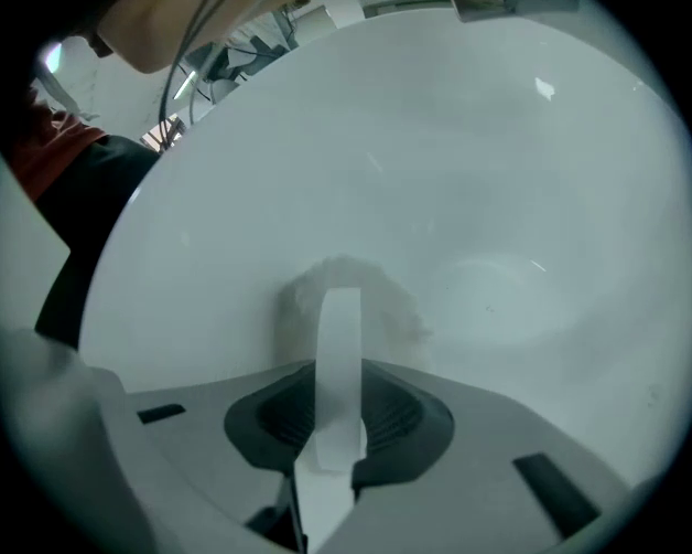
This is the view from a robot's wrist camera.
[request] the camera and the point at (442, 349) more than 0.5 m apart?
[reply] No.
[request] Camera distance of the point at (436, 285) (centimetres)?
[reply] Roughly 40.1 cm.
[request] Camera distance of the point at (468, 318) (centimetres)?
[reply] Roughly 35.0 cm.
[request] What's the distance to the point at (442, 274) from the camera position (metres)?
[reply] Roughly 0.403 m.
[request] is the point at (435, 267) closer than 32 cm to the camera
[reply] No.
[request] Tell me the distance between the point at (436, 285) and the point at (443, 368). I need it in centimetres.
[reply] Roughly 20.5 cm.
